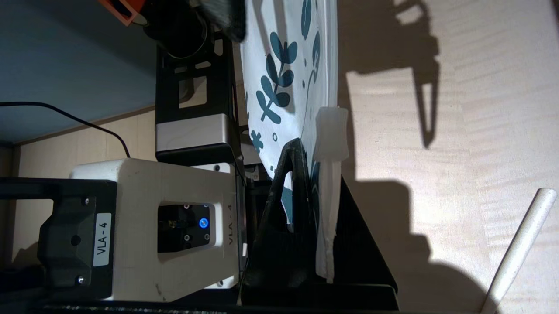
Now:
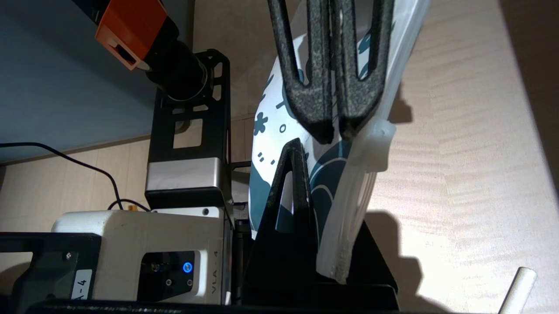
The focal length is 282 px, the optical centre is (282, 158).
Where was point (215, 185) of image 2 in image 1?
[224, 141]
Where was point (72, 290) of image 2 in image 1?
[95, 231]
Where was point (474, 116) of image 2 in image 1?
[494, 38]
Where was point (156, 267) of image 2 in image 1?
[173, 224]
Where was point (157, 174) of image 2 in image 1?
[165, 134]
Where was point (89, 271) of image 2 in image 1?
[108, 214]
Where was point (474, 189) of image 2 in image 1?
[492, 114]
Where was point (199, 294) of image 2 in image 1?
[217, 244]
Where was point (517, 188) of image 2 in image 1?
[540, 109]
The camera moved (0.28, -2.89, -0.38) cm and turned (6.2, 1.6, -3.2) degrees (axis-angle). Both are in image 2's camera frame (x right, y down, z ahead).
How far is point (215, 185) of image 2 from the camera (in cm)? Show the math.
Same point in image 1: (224, 141)
Lens distortion: small
Without the rotation = (224, 141) rotated by (-6.2, -1.6, 3.2) degrees = (216, 168)
Shift in y = 168 − 185 = -17 px
Pixels from centre = 168 − 158 = 10 px
Depth = (focal length × move down − pixels from centre × move ahead) ÷ shift = (282 × (-2.89) − 10 × (-0.38)) ÷ (-17) = (-814.98 − (-3.8)) ÷ (-17) = -811.18 ÷ (-17) = 47.7 cm
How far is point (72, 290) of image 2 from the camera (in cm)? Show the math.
Same point in image 1: (95, 231)
Lens distortion: small
Without the rotation = (95, 231) rotated by (-6.2, -1.6, 3.2) degrees = (72, 255)
Shift in y = 255 − 290 = -35 px
Pixels from centre = 255 − 158 = 97 px
Depth = (focal length × move down − pixels from centre × move ahead) ÷ shift = (282 × (-2.89) − 97 × (-0.38)) ÷ (-35) = (-814.98 − (-36.86)) ÷ (-35) = -778.12 ÷ (-35) = 22.2 cm
